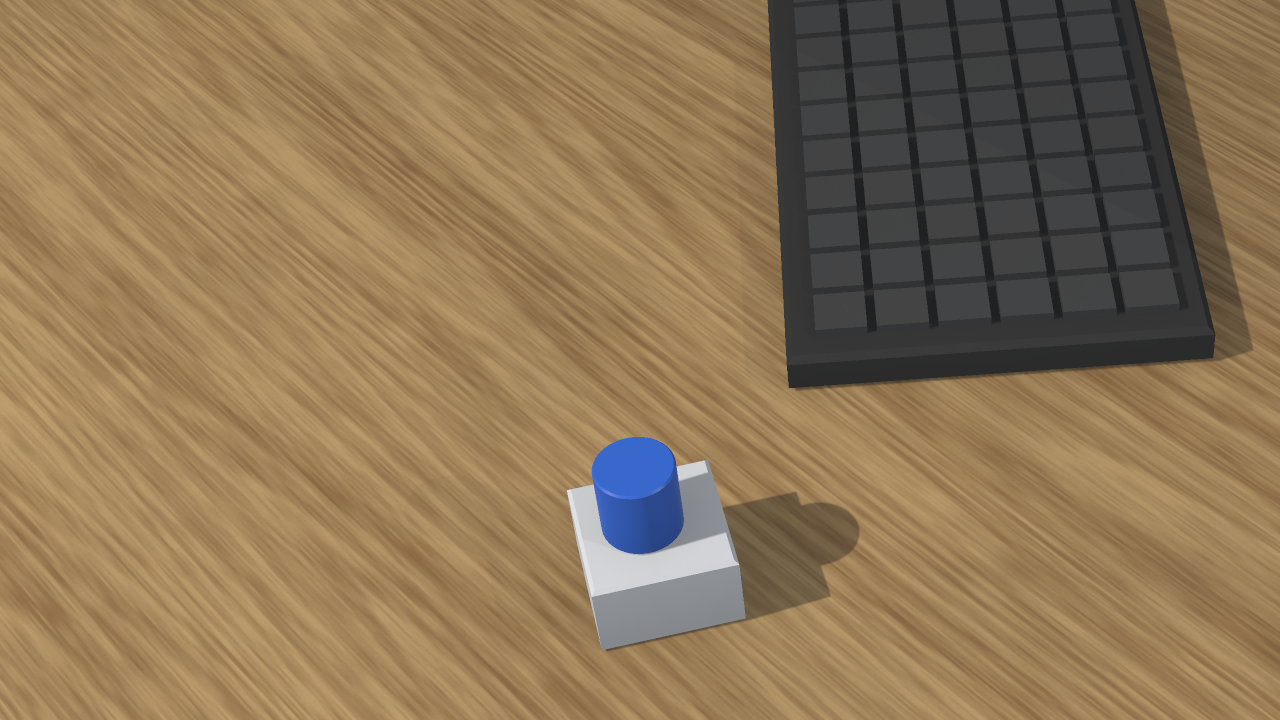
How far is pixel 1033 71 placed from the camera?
80.4cm

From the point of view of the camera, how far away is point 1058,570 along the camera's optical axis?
669 millimetres

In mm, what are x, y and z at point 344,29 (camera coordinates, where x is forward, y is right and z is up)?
(895, -113, 126)

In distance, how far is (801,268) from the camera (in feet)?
2.46

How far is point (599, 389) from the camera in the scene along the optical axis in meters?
0.74

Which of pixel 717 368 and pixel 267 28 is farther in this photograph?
pixel 267 28

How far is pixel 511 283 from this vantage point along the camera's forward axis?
78.1cm

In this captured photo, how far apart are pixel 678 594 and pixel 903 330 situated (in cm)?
12.4

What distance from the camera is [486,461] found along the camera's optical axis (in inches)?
28.50

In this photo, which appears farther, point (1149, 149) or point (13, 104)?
point (13, 104)

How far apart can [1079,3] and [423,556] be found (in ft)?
1.03

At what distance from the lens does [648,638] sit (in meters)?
0.67

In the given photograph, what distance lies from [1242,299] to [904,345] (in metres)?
0.11

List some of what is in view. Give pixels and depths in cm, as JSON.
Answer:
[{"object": "block", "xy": [664, 576], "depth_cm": 65.0}]

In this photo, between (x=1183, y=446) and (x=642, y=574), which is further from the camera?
(x=1183, y=446)

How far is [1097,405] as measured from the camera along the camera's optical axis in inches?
28.07

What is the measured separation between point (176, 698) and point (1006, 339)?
26.9cm

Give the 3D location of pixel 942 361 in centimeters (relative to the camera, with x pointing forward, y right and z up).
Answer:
(72.1, 9.3, 0.0)
